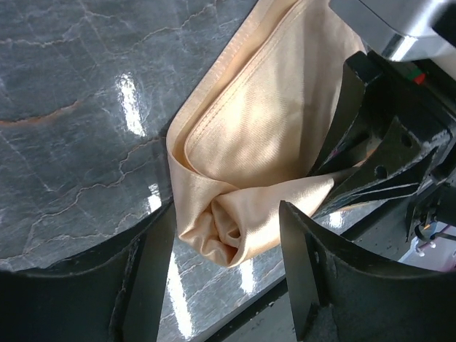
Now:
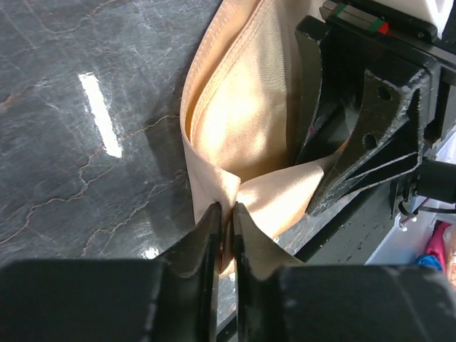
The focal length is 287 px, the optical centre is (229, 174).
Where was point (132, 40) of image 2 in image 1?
[171, 61]
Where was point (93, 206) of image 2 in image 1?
[127, 194]
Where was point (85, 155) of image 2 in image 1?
[125, 151]
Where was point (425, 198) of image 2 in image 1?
[446, 225]
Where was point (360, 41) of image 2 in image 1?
moved
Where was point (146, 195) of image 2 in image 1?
[170, 190]
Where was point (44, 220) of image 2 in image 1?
[88, 200]
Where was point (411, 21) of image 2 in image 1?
moved
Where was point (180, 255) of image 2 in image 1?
on the gripper
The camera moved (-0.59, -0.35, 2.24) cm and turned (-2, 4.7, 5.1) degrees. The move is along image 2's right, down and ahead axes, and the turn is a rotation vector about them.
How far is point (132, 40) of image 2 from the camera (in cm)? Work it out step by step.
Match in image 1: (171, 61)
Lens distortion: small
Corrected for the turn = (171, 61) rotated by (2, -4.7, -5.1) degrees = (134, 54)
Shift in y = 54 − 40 = 14 px
Pixels from centre = 54 − 174 = -120 px
Depth = (focal length × move down − pixels from centre × move ahead) / shift = (287 × (-0.35) − (-120) × 2.24) / 14 = (-100.45 − (-268.8)) / 14 = 168.35 / 14 = 12.0 cm
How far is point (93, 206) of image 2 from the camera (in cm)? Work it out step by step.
Match in image 1: (127, 194)
Lens distortion: small
Corrected for the turn = (127, 194) rotated by (2, -4.7, -5.1) degrees = (102, 195)
Shift in y = 195 − 206 = -11 px
Pixels from centre = 195 − 174 = 21 px
Depth = (focal length × move down − pixels from centre × move ahead) / shift = (287 × (-0.35) − 21 × 2.24) / (-11) = (-100.45 − 47.04) / (-11) = -147.49 / (-11) = 13.4 cm
